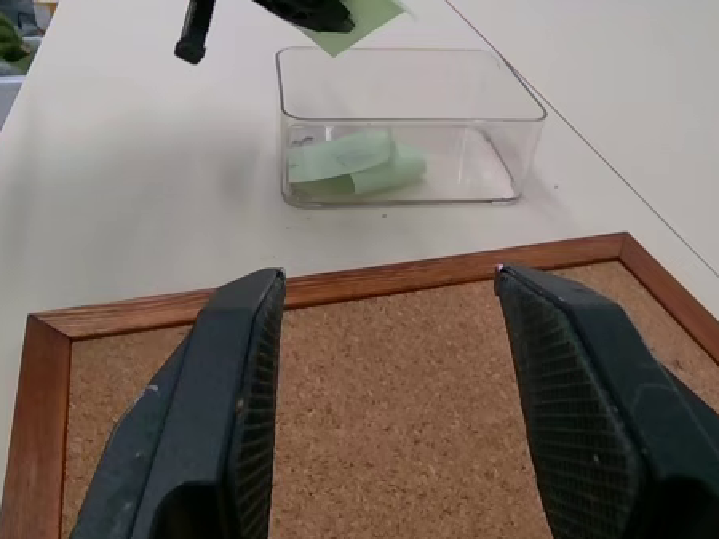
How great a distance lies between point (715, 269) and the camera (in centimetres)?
34.9

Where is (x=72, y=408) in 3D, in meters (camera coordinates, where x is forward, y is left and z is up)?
(0.231, 0.107, -0.052)

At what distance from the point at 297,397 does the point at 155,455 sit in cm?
18.5

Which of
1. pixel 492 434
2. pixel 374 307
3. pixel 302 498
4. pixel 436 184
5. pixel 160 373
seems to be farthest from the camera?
pixel 436 184

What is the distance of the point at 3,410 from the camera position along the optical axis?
238mm

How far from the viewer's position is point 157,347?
257 millimetres

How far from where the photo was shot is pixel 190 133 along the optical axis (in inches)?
16.19

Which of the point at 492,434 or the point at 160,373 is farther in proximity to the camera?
the point at 492,434

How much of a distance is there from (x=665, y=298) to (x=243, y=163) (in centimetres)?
24.5

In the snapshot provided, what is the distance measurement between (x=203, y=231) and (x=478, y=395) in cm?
16.9

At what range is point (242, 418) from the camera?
0.064 metres

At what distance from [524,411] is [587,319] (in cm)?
2.5

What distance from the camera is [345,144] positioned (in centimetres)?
34.4

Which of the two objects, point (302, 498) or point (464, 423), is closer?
point (302, 498)

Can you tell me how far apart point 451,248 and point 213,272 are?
12.5 centimetres

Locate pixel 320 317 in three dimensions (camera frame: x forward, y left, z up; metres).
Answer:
(0.277, 0.017, -0.021)

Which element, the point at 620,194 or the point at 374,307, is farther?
the point at 620,194

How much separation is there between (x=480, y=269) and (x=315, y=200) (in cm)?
10.2

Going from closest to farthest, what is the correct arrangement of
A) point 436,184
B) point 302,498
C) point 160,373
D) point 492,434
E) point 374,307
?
point 160,373 → point 302,498 → point 492,434 → point 374,307 → point 436,184

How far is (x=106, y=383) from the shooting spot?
24.1 cm

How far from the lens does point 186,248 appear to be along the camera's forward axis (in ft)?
1.053

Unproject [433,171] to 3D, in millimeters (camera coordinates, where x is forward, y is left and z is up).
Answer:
(363, -43, 56)

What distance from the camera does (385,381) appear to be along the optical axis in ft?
0.828
